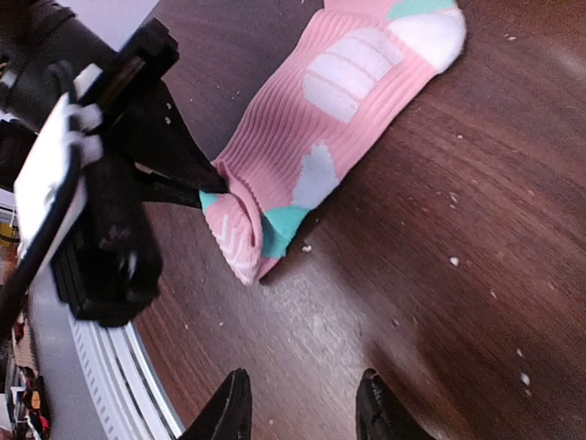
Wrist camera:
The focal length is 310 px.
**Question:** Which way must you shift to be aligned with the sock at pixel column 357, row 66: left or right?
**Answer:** right

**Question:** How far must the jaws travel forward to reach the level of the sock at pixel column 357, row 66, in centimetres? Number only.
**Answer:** 9.6

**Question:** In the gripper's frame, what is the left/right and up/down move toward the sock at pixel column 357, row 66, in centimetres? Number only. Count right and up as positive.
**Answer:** 2.8, 10.0

